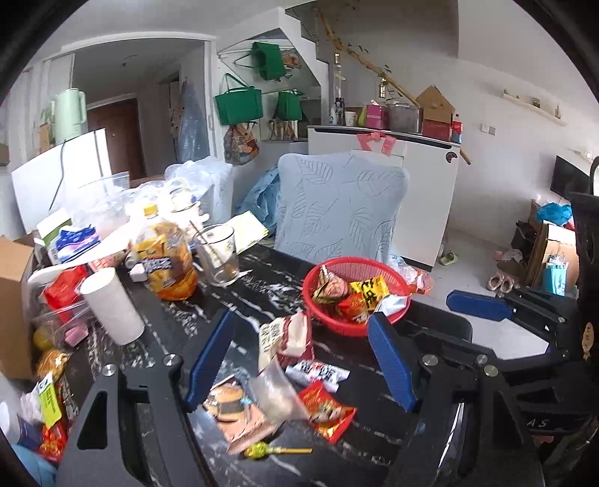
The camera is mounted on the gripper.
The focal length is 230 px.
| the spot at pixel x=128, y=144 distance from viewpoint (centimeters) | 262.3 |
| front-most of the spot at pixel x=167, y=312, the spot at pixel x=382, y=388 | spot at pixel x=382, y=388 |
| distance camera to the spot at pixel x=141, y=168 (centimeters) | 297.9 |
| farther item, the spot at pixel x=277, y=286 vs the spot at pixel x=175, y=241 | spot at pixel x=277, y=286 |
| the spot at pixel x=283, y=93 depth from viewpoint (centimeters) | 201.9 |
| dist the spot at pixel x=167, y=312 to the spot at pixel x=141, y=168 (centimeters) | 381.5 |
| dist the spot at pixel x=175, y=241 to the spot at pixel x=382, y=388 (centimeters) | 41.3 |
